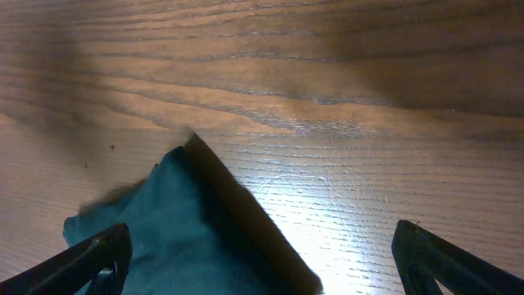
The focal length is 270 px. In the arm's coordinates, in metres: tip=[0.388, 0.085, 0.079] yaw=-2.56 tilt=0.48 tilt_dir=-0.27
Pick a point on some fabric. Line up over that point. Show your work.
Fabric: pixel (197, 257)
Going straight down, the gripper lands at: (302, 188)
Offset right in the image ≈ -0.068 m
Offset up in the image ≈ -0.050 m
Image right, in the arm's axes = (cos(yaw), sin(yaw)) = (cos(-2.56), sin(-2.56)) = (-0.836, -0.549)
Image up, in the arm's axes = (-sin(yaw), cos(yaw)) = (0.549, -0.836)
Move = offset right × image right + offset up × image up = -0.068 × (-0.836, -0.549) + (-0.050) × (0.549, -0.836) = (0.029, 0.079) m
Goal = tip + move = (0.388, 0.085) + (0.029, 0.079) = (0.417, 0.164) m
Distance to move = √(0.029² + 0.079²) = 0.084 m
Already lined up (within 0.02 m)? 0.084 ≥ 0.02, so no
